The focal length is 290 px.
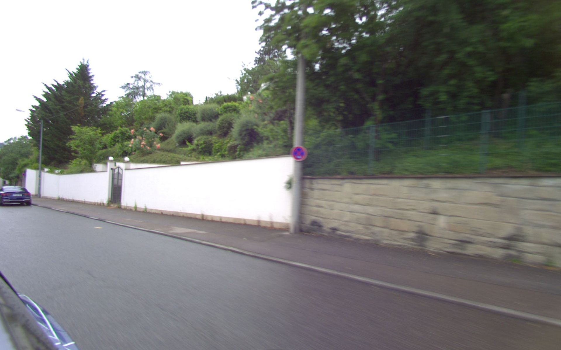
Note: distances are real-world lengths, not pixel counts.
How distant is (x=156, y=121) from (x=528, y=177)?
29.5 metres

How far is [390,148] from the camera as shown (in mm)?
8899

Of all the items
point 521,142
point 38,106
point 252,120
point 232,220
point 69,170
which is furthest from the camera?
point 38,106

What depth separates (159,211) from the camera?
14.4m

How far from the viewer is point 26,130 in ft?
106

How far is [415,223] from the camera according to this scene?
21.5ft

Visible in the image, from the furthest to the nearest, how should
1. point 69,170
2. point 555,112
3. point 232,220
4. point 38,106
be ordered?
point 38,106 > point 69,170 > point 232,220 > point 555,112

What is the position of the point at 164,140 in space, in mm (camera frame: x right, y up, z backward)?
(-9570, 2797, -24983)

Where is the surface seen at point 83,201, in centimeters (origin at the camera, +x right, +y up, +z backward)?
(-1485, -204, -2243)

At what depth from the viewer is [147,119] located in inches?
1251

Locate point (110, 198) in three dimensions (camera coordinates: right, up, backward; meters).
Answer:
(-10.83, -1.58, -19.08)

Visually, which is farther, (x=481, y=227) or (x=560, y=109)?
(x=560, y=109)

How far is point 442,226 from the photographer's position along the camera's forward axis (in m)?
6.17

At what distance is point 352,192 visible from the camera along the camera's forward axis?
7.61 meters

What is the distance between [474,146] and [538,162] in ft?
5.20

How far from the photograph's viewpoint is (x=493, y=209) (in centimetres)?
562

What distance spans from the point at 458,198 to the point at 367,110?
4017 millimetres

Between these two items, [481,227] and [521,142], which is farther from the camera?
[521,142]

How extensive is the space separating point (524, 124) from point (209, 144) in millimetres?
15127

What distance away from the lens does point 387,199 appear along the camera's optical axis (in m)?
6.99

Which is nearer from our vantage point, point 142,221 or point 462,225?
point 462,225

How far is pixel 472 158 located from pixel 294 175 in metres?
4.53

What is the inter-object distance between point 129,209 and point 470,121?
16641mm
